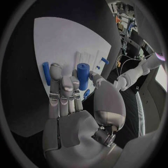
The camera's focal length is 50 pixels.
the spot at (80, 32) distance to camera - 10.4 cm
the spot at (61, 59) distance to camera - 11.4 cm
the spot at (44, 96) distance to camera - 13.3 cm
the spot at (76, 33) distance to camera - 10.0 cm
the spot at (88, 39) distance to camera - 13.3 cm
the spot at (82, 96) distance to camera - 35.5 cm
